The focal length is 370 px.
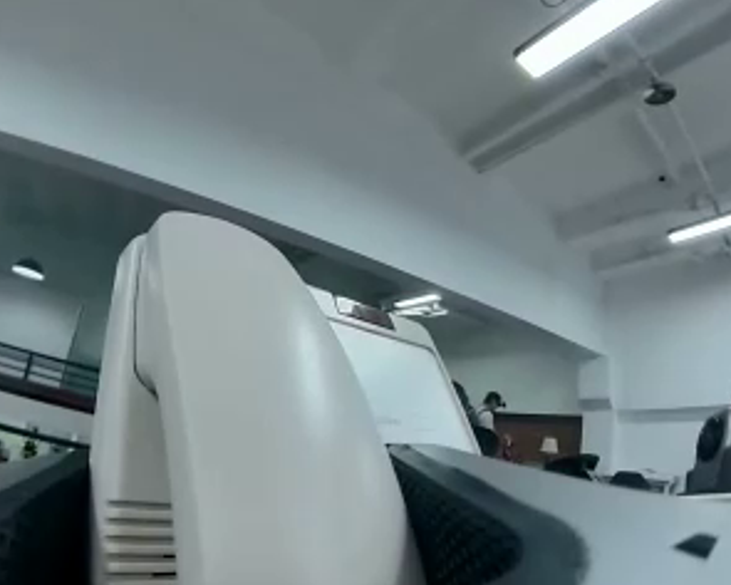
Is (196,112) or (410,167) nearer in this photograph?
(196,112)

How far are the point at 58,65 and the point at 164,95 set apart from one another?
0.66 m

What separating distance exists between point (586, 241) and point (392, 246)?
10.957 feet

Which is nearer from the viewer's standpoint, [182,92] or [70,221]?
[182,92]

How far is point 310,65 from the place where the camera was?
244.6 centimetres

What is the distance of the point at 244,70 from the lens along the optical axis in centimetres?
211.6

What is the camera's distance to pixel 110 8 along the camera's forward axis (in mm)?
1578

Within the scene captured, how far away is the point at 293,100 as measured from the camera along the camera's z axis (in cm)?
232.6

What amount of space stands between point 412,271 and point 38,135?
246.2 cm

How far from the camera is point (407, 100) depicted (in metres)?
3.00

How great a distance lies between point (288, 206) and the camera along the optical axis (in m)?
2.15

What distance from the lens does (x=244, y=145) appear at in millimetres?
2043

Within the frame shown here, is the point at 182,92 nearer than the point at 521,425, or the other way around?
the point at 182,92

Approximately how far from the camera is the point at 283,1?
7.043 feet

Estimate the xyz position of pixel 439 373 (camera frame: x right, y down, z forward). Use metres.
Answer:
(0.034, 0.036, 0.174)

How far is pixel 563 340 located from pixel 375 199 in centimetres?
268.2

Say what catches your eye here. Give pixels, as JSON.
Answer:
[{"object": "handset", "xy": [249, 479]}]

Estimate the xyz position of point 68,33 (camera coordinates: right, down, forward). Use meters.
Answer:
(-1.633, -1.563, 1.414)
